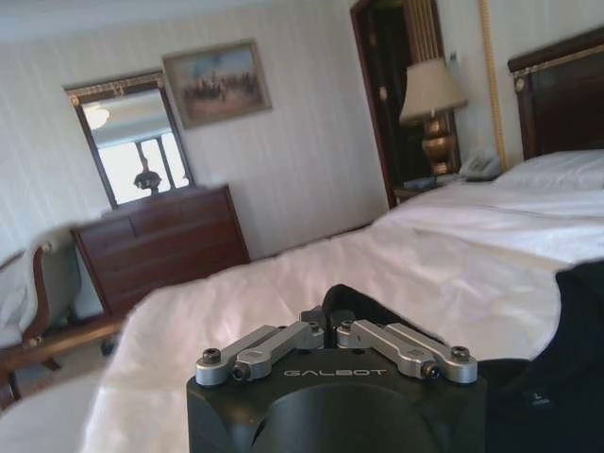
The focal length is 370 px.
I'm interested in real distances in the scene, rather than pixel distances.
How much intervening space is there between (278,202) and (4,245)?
2.20 metres

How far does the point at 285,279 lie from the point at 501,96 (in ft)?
5.67

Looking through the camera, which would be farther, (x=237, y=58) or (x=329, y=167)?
(x=329, y=167)

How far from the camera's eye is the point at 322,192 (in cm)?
354.4

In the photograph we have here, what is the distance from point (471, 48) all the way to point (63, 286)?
3066 mm

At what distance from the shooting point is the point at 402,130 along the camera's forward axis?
3.43 metres

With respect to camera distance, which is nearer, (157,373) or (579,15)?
(157,373)

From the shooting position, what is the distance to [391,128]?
11.328 ft

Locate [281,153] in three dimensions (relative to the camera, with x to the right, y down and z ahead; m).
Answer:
(-0.202, -0.705, 3.381)

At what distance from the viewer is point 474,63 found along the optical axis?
2.21m

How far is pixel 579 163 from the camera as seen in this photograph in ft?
4.87

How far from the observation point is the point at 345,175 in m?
3.59

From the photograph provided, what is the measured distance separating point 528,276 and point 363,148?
2.91 m

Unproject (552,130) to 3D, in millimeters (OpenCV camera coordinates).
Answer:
(1251, -504, 1853)

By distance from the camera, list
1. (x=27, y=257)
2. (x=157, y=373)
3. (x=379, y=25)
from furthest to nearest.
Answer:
(x=379, y=25)
(x=27, y=257)
(x=157, y=373)

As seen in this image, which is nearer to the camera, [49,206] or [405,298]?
[405,298]

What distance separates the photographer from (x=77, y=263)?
2.75m

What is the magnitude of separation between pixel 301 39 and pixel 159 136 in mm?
1508

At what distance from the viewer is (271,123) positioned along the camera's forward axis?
3.31m

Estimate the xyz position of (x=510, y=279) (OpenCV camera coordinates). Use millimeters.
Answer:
(468, 111, 837)

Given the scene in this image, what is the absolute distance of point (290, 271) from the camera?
126.3 centimetres

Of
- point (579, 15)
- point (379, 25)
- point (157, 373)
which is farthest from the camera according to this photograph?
point (379, 25)

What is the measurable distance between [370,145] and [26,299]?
9.890ft
